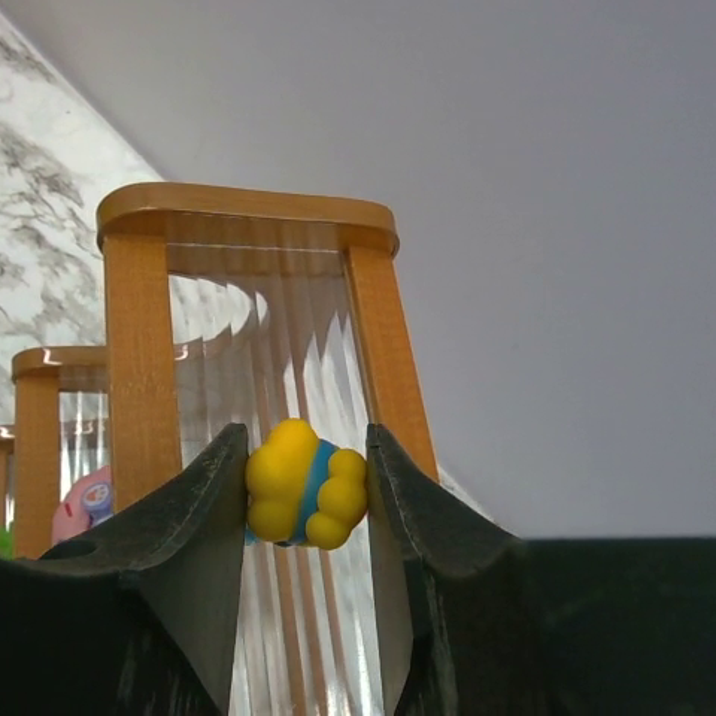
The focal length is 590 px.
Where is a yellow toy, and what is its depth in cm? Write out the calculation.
Position in the image: (306, 485)
Edge pixels: (306, 422), (306, 545)
Size in the image = 545 - 422 = 123 px
True size: about 2.8 cm
Depth = focal length * true size / size in the image = 590 * 2.8 / 123 = 13.4 cm
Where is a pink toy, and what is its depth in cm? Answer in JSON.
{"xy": [84, 507], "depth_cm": 26.3}
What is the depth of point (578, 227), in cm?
31.6
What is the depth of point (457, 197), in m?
0.356
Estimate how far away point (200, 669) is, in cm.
7.7
